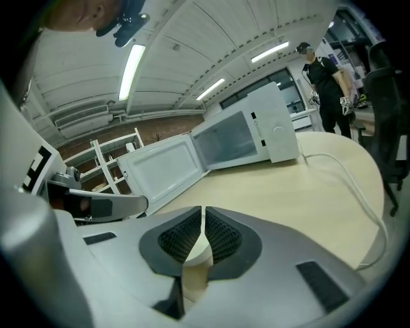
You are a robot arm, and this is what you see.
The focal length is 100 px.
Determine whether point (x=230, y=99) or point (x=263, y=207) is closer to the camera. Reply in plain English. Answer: Looks like point (x=263, y=207).
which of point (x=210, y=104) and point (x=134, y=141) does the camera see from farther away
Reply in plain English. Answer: Point (x=210, y=104) is deeper.
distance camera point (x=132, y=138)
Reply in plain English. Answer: Approximately 2.16 m.
